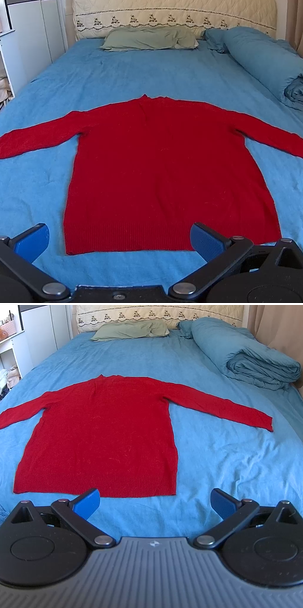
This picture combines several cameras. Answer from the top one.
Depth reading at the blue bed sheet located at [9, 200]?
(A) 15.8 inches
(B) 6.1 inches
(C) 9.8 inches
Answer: (A) 15.8 inches
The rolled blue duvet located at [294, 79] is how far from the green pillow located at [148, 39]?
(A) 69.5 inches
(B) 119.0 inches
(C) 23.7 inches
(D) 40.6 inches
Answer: (D) 40.6 inches
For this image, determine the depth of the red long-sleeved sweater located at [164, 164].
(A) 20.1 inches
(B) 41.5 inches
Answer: (A) 20.1 inches
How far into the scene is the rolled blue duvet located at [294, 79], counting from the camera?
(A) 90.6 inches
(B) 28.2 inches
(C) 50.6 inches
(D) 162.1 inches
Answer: (B) 28.2 inches
